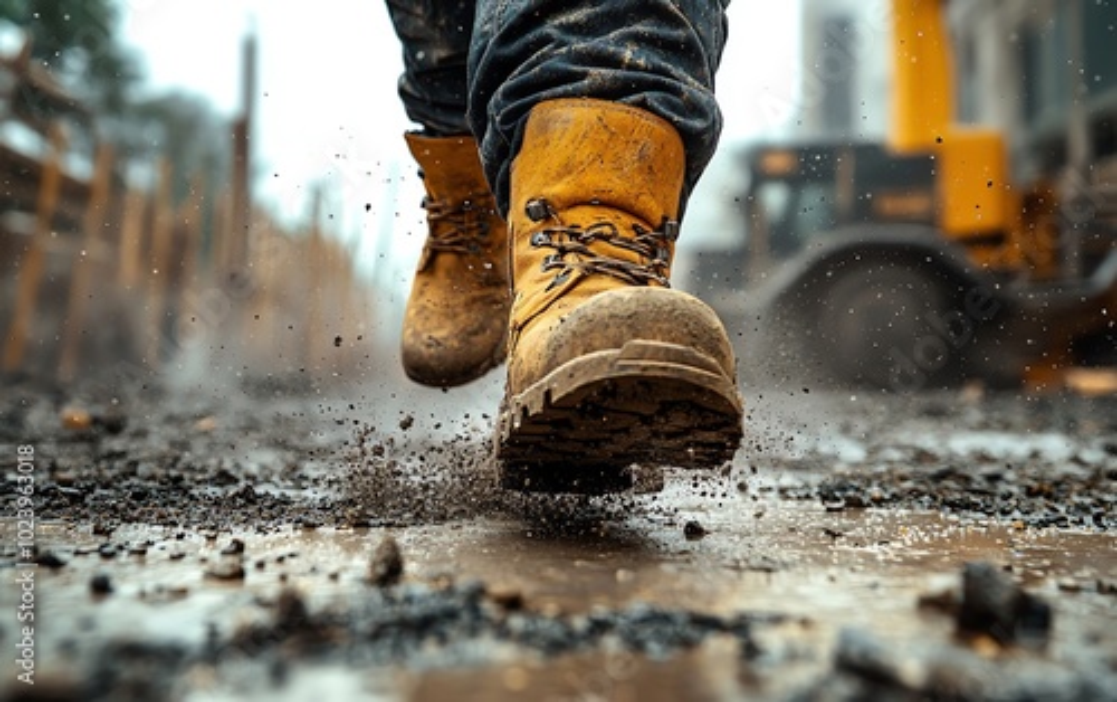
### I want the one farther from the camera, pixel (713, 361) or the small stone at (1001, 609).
pixel (713, 361)

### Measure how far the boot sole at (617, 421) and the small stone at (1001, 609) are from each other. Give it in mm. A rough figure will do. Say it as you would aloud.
two hundred seventeen millimetres

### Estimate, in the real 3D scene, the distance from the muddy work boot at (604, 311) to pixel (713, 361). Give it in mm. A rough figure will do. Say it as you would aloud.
fifty-seven millimetres

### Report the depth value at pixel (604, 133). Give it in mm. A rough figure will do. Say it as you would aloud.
eight hundred forty millimetres

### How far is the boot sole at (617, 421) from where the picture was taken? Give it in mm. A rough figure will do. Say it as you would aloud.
seven hundred sixty-six millimetres

